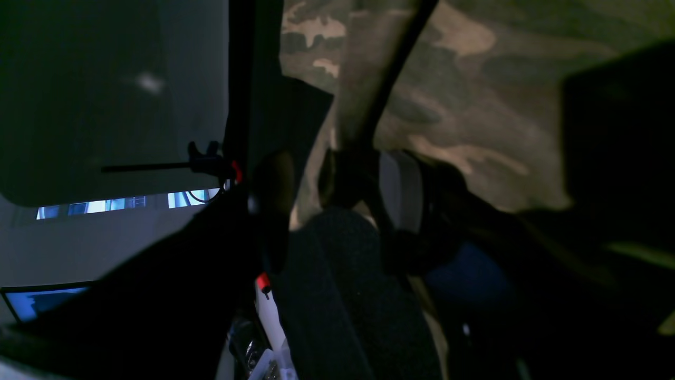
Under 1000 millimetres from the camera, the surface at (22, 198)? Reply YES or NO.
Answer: YES
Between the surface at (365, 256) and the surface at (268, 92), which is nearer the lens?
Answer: the surface at (365, 256)
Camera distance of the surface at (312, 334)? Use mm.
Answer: 286 millimetres
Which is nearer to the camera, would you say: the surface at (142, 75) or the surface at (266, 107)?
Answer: the surface at (266, 107)
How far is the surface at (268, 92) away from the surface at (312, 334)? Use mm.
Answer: 264 millimetres
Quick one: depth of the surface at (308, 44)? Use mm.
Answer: 205 millimetres
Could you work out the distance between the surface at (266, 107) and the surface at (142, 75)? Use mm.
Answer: 341 millimetres
